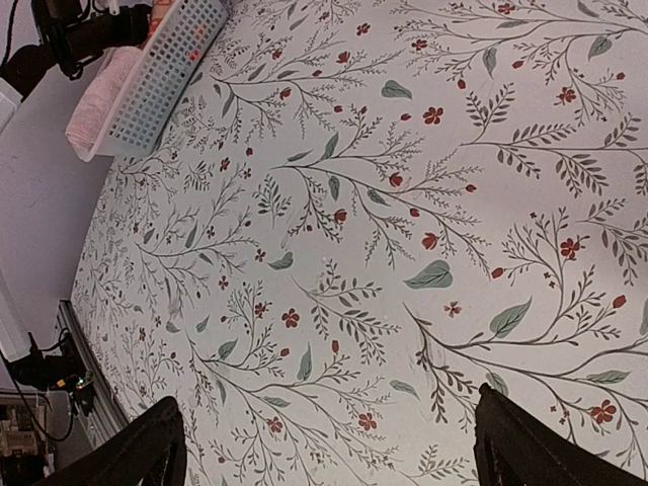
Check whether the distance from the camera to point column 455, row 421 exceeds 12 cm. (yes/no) yes
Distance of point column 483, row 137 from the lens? approx. 22.5 cm
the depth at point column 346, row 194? approx. 27.8 cm
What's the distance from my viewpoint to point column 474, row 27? approx. 24.3 cm
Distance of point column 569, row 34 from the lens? approx. 19.4 cm
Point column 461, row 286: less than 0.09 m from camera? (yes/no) no
